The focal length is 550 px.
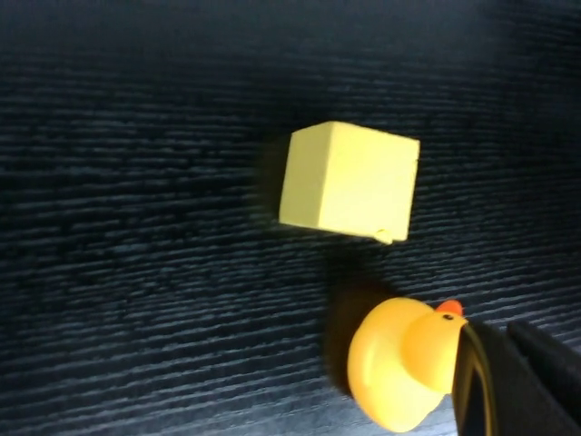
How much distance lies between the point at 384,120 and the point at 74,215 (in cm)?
12.9

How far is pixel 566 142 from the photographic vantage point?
272mm

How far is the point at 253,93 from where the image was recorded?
211mm

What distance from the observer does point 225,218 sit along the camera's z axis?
0.679 feet

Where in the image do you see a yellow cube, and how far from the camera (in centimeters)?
(349,182), 18.6 centimeters

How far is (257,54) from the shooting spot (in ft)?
0.697

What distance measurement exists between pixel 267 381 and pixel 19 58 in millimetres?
144

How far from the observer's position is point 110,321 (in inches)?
7.54

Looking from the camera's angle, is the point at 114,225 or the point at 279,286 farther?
the point at 279,286

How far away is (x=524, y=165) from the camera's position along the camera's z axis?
262 millimetres

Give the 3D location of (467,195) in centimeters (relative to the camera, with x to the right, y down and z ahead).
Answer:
(8.2, -1.4, 25.0)

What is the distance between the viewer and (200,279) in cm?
20.3

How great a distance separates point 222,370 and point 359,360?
0.053 meters

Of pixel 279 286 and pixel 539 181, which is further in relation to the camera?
pixel 539 181

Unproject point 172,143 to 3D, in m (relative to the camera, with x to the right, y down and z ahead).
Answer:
(-0.042, -0.030, 0.200)

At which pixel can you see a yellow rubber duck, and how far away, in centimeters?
(399, 372), 20.5 centimeters

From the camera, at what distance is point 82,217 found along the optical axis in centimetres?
18.8

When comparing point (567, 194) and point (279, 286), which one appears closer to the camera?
point (279, 286)

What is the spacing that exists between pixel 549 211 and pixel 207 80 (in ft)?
0.577
